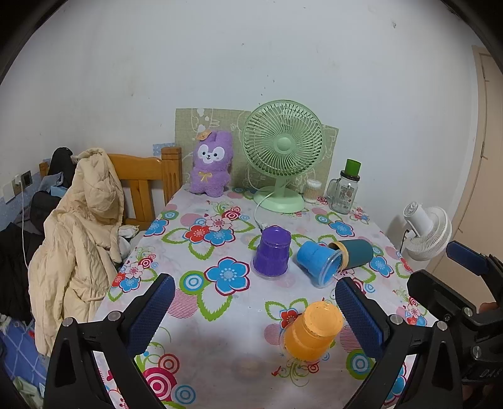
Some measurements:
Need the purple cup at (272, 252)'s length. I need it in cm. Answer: Estimated 9.5 centimetres.
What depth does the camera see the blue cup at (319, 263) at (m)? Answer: I'd estimate 0.326 metres.
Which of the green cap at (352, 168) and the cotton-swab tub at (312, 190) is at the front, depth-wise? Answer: The green cap is closer.
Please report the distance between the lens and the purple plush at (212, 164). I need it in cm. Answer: Close to 58.9 centimetres.
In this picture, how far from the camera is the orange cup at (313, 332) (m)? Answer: Maybe 0.184 metres.
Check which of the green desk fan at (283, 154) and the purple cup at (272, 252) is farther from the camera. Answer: The green desk fan sits farther back.
